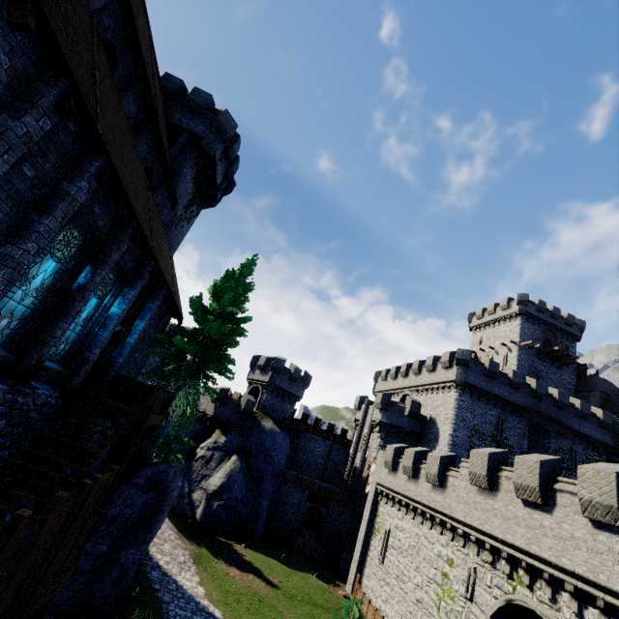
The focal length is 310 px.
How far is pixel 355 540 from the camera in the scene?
3150cm

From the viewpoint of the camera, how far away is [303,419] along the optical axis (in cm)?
4272

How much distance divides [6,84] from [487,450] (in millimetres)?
22975

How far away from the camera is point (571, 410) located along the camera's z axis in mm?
34344

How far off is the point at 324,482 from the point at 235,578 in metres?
18.0

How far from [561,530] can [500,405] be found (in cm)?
2245

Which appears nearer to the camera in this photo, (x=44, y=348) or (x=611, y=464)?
(x=44, y=348)

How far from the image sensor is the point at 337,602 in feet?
73.0

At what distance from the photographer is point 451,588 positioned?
16.8 meters

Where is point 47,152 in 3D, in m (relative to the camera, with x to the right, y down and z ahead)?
(-5.81, -3.49, 6.87)

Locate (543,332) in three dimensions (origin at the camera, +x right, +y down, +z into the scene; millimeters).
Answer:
(33961, 3305, 45000)

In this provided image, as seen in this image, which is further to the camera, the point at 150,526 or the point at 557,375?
the point at 557,375

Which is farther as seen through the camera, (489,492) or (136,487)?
(489,492)

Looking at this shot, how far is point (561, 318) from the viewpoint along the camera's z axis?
150 ft

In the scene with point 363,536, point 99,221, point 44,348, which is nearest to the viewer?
point 44,348

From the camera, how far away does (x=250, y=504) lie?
29047mm

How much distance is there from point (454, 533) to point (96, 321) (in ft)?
71.1

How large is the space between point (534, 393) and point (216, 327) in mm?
34411

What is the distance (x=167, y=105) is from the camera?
21.7m

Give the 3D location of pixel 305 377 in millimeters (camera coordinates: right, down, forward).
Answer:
(-586, 9177, 41656)

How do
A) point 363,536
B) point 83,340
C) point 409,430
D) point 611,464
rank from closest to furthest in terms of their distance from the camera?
point 83,340 < point 611,464 < point 363,536 < point 409,430

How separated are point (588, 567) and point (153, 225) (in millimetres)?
21866

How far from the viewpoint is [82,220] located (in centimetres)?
869
